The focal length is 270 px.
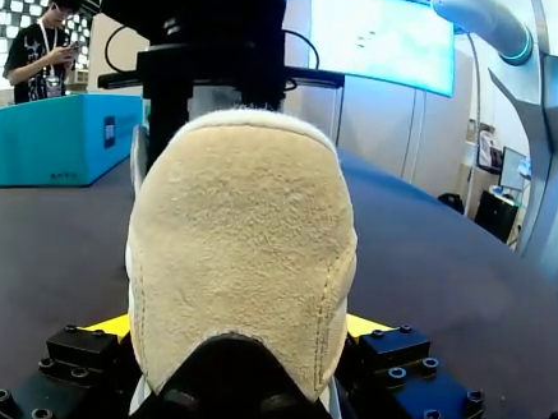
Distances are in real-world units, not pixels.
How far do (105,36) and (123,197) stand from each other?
2.60 meters

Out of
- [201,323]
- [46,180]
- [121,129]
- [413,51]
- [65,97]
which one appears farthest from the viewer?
[413,51]

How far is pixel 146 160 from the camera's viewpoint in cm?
13.9

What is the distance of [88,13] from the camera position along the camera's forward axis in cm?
364.6

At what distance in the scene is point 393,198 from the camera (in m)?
0.45

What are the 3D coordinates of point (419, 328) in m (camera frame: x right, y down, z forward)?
(0.104, 0.084, 0.162)

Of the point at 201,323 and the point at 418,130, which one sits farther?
the point at 418,130

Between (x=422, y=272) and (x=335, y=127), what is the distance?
210.1cm

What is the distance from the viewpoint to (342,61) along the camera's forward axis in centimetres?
162.5

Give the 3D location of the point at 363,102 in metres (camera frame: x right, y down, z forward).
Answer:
(0.751, -0.909, 2.136)

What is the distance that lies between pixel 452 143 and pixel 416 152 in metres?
0.56

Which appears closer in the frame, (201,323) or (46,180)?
(201,323)

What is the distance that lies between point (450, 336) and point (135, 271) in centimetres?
20.4

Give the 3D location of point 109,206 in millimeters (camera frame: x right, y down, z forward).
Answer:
(-204, -4, 280)

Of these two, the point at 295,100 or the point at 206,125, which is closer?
the point at 206,125

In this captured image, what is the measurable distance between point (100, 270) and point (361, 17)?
6.635ft

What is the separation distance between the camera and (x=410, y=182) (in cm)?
245.1

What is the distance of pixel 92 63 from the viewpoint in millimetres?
1882

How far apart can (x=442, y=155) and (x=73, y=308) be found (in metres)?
3.02

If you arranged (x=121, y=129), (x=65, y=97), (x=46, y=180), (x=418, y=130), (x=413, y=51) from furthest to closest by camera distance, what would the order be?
(x=418, y=130) > (x=413, y=51) > (x=121, y=129) > (x=46, y=180) > (x=65, y=97)

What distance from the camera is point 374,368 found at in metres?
0.07

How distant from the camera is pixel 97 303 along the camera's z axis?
5.52 inches

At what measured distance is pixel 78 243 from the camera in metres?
0.20
